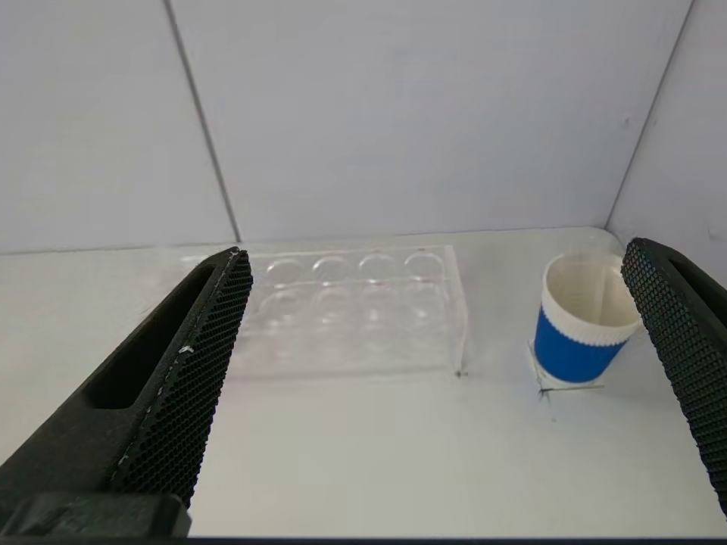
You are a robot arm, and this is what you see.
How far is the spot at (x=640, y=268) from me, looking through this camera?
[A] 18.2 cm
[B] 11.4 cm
[B] 11.4 cm
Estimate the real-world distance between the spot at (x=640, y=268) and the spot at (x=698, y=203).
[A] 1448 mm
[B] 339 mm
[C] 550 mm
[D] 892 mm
[B] 339 mm
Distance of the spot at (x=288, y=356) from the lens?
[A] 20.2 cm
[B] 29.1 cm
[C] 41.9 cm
[C] 41.9 cm
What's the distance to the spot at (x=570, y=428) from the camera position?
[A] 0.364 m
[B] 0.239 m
[A] 0.364 m
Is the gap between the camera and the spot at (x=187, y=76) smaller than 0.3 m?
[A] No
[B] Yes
[A] No
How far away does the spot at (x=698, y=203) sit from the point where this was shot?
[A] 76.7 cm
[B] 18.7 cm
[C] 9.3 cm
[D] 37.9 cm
[D] 37.9 cm
